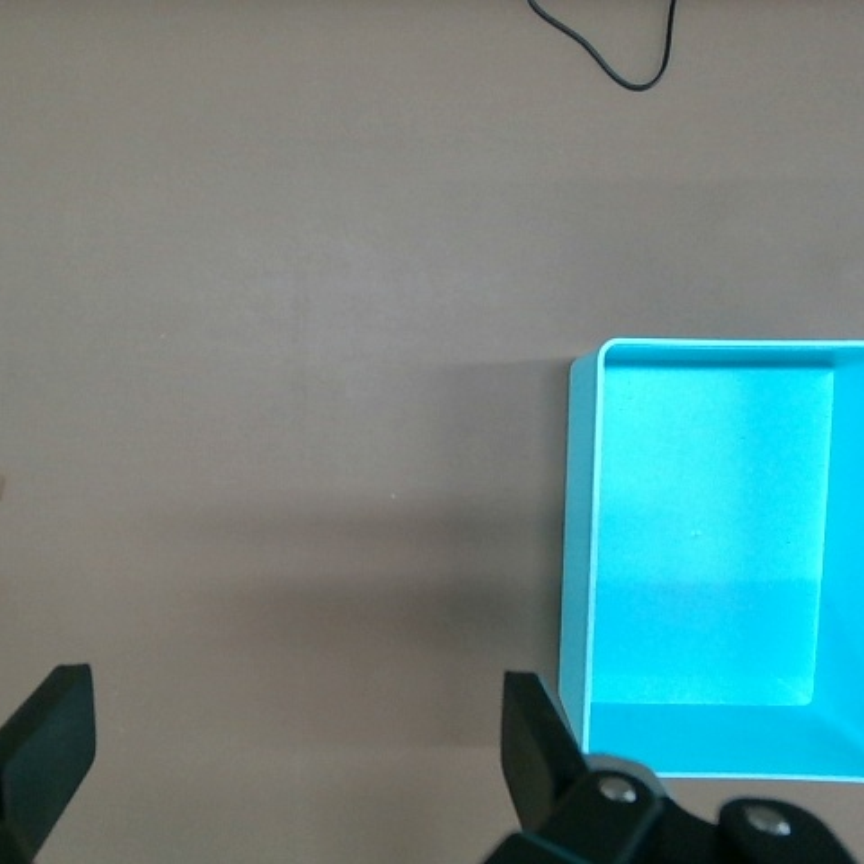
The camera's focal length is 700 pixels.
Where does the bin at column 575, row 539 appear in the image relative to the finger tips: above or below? above
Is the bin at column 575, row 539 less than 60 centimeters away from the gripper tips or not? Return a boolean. true
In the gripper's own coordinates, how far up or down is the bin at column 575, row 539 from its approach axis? down: 6.8 centimeters
